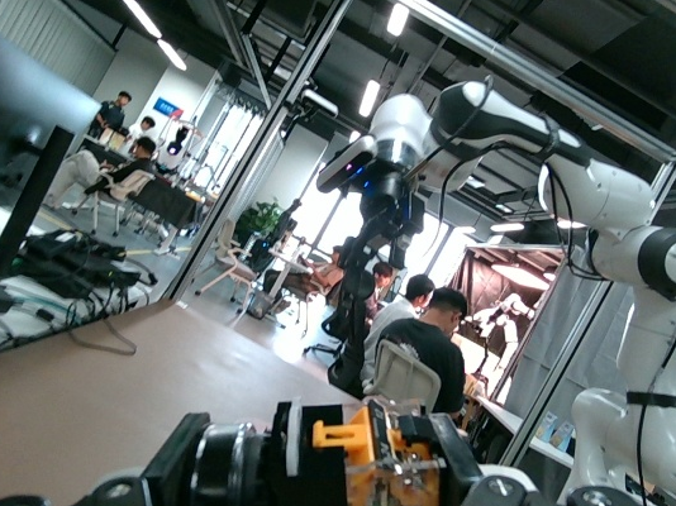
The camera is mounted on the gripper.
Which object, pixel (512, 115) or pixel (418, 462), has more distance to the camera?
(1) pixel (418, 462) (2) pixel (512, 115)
2
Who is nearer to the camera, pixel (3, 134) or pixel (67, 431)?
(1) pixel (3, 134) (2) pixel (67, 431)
2
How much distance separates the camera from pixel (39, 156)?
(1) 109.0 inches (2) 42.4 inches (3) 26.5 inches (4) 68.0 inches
2
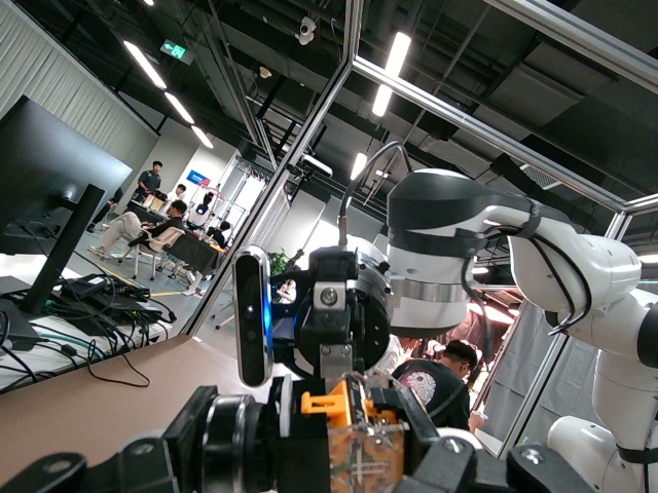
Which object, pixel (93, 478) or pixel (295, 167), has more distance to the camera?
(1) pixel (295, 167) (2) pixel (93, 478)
1
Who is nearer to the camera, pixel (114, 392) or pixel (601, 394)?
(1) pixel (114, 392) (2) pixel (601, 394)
2
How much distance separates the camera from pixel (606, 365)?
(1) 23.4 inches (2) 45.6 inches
1
